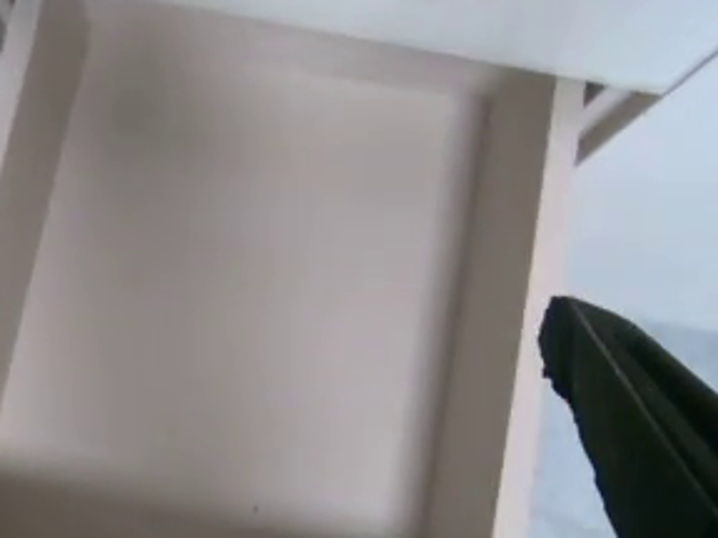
**Depth to point (310, 494), please.
(a) 1033 mm
(b) 578 mm
(c) 323 mm
(d) 1846 mm**
(b) 578 mm

**Which is the far one, point (472, 155) or point (559, 514)?
(a) point (472, 155)
(b) point (559, 514)**
(b) point (559, 514)

**Give the depth of point (143, 217) relative to the camera.
(a) 614 mm
(b) 909 mm**
(a) 614 mm

